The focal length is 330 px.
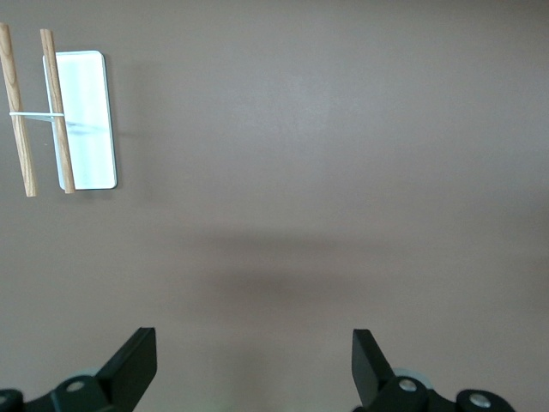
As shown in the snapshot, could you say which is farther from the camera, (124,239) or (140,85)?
(124,239)

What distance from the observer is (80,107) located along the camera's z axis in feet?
1.904

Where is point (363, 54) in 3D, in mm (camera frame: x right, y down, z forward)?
(142, -256, 545)

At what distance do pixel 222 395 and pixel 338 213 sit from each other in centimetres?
43.0

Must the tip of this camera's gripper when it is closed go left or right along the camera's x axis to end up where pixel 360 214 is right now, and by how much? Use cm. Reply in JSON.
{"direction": "right", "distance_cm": 15.8}

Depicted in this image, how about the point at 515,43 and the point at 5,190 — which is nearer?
the point at 515,43

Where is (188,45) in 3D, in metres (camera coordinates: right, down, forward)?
(-0.150, -0.278, 0.558)

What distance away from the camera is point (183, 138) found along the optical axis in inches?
23.00

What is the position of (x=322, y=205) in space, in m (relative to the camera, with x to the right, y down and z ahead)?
(0.079, -0.007, 0.589)

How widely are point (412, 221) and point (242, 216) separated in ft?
0.989

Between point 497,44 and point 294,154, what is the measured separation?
14.57 inches

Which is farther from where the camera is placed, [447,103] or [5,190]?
[5,190]

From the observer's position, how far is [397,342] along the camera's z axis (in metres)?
0.622

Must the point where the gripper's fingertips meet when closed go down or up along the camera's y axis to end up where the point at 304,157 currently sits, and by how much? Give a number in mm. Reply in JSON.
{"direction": "up", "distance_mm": 153}

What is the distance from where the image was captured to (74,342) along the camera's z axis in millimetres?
660

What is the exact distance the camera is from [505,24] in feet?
1.725

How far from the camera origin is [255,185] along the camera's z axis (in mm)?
591

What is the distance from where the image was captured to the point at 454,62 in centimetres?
53.9

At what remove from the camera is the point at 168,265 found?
24.53 inches

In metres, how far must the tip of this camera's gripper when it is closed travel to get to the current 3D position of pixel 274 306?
0.475

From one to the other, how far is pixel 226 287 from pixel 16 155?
455mm

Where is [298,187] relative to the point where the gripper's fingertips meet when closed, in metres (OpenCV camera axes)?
(0.049, -0.101, 0.422)

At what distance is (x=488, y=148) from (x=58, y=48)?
0.757 m

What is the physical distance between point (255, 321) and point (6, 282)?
1.625 ft

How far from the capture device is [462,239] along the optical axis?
1.918ft
